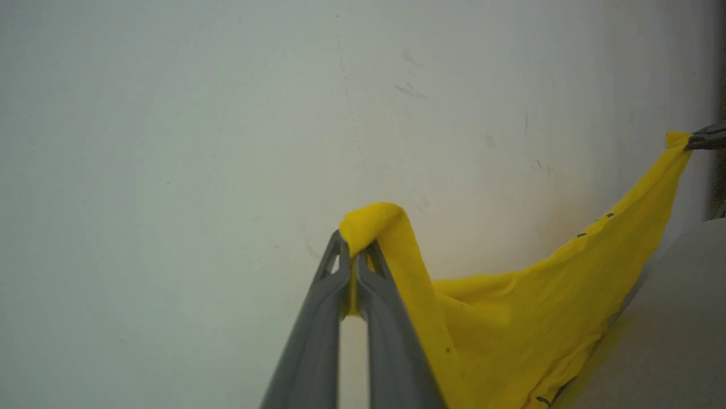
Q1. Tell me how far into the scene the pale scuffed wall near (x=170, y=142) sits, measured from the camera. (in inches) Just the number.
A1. 6.2

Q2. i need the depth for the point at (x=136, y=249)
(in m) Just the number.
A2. 0.154

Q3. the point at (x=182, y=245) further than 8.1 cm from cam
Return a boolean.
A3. true

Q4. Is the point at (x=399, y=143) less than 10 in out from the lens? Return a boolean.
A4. true

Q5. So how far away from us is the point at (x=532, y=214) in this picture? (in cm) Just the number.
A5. 28.5

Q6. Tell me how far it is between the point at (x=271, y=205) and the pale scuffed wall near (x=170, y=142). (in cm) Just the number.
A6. 6.7

